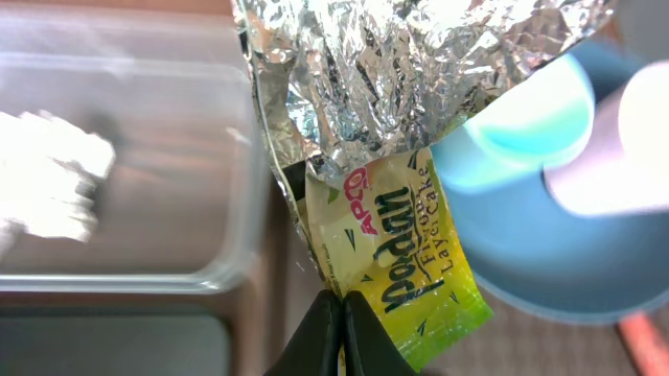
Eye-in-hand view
Q1. Is the spot at 71,149 less than 5 inches away from where the picture was taken? (Y/N)
A1. N

Q2. How far away does the spot at 50,128 sit from the point where this was shot? No need to be exact.
A2. Roughly 10 inches

Q3. Of the spot at 575,216 and the spot at 615,201, which one is farther from the camera?
A3. The spot at 575,216

